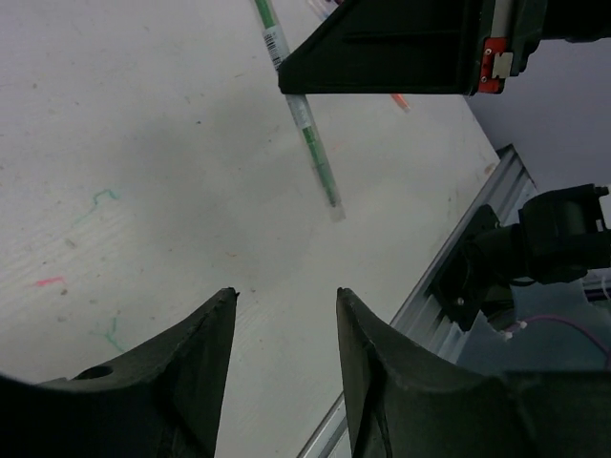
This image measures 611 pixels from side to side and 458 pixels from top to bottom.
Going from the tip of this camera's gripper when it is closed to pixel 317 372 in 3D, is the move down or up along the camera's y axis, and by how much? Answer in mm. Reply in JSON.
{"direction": "down", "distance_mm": 90}

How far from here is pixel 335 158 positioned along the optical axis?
38.4cm

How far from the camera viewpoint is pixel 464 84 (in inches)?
5.98

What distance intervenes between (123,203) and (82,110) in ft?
0.23

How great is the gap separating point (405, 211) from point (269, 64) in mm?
216

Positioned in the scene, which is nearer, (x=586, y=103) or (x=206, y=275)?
(x=206, y=275)

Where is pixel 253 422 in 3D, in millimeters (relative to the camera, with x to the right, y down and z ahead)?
(-41, 133, 258)

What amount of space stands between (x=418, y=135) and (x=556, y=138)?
0.29m

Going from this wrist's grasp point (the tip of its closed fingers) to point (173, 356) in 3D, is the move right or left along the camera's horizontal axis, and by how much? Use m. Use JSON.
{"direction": "left", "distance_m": 0.023}

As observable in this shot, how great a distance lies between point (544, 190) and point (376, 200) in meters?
0.44

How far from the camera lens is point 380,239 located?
0.39 metres

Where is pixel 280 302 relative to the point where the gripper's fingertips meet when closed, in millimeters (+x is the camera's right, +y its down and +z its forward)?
(-17, 32, 150)

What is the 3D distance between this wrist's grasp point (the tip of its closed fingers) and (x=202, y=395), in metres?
0.06

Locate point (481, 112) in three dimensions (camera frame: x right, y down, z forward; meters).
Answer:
(0.300, -0.212, 0.653)

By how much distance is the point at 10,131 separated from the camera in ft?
0.72

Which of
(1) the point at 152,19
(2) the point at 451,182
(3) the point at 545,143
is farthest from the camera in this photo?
(3) the point at 545,143

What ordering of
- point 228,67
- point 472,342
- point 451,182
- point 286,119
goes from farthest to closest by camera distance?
1. point 451,182
2. point 472,342
3. point 286,119
4. point 228,67

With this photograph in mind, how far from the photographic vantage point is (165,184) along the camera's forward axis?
269mm

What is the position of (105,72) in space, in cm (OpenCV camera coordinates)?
(-14.8, -11.4, 26.5)

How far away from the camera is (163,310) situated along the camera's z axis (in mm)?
244

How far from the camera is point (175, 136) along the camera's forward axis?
284mm

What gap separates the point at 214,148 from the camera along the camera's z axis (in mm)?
302

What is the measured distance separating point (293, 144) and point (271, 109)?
0.04 metres

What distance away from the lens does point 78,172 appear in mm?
236

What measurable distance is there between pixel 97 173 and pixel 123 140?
0.03 meters

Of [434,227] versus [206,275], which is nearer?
[206,275]

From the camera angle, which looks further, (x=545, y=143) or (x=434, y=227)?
(x=545, y=143)
